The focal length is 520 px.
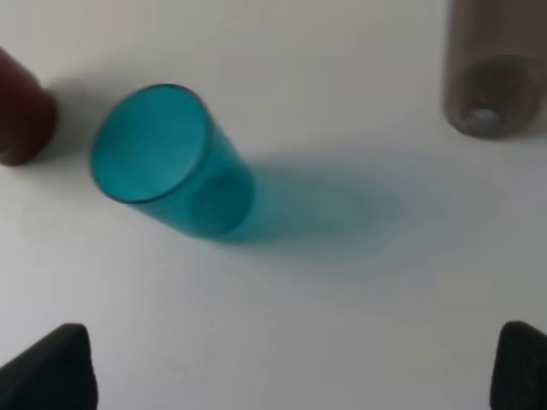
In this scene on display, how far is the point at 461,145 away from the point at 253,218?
144 millimetres

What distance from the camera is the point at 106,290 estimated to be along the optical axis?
0.371 meters

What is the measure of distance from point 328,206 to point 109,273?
163mm

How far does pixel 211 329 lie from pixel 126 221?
0.339ft

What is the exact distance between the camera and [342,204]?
1.132ft

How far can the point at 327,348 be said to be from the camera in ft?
1.055

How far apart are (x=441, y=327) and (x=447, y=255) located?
0.043 metres

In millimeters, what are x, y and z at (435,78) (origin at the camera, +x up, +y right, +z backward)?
(86, 108, -353)

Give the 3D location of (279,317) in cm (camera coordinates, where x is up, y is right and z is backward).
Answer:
(-7.1, 0.2, -33.4)

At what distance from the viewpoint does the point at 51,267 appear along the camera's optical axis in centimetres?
38.6

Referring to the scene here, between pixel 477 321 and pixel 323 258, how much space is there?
0.321 feet

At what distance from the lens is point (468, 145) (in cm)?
33.4

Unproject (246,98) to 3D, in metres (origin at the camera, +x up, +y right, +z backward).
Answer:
(0.080, -0.021, -0.386)

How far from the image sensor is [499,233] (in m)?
0.315

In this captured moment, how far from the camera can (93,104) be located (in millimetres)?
418

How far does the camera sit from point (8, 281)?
39.3cm

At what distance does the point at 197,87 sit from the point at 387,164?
158 millimetres

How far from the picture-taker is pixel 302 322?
33.0 centimetres
